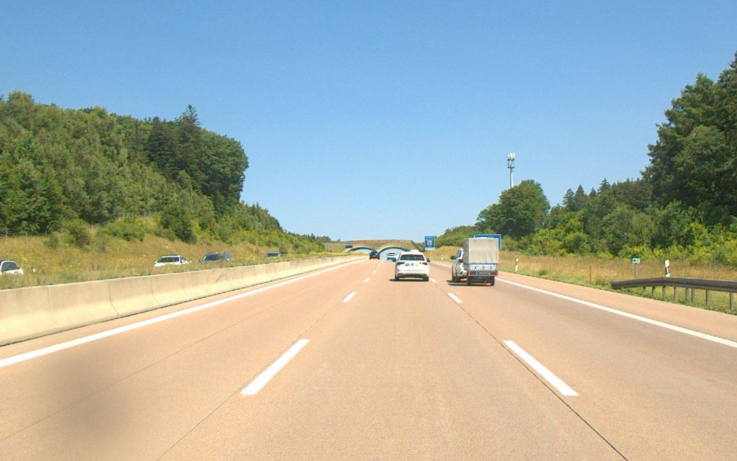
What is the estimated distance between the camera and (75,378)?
10948mm

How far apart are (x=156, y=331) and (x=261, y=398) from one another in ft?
26.6

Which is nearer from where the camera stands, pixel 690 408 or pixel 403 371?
pixel 690 408

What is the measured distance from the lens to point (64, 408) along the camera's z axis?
29.0 feet

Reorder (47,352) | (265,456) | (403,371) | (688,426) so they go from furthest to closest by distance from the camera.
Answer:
(47,352) > (403,371) > (688,426) > (265,456)

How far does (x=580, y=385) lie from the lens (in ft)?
33.9

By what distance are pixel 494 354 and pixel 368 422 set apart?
17.9ft

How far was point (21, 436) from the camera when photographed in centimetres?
767

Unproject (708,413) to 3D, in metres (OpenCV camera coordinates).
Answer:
(3.22, 1.65, 8.56)

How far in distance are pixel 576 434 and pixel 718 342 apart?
8568mm

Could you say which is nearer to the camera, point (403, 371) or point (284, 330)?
point (403, 371)

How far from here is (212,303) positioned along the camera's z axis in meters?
25.6

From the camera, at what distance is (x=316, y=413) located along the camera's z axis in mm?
8568

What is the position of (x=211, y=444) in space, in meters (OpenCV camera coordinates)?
(-1.23, 1.59, 7.29)

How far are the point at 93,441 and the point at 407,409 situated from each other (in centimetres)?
289

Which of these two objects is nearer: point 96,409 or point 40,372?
point 96,409

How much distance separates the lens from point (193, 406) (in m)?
8.94

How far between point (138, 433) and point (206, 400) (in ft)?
5.51

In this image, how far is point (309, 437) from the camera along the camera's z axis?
7.47m

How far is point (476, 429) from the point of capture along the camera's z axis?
7752 millimetres

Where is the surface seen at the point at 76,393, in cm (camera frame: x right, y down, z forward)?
(-302, 161, 974)

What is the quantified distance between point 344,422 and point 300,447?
3.56ft

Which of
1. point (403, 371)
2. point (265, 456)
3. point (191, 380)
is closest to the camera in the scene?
point (265, 456)
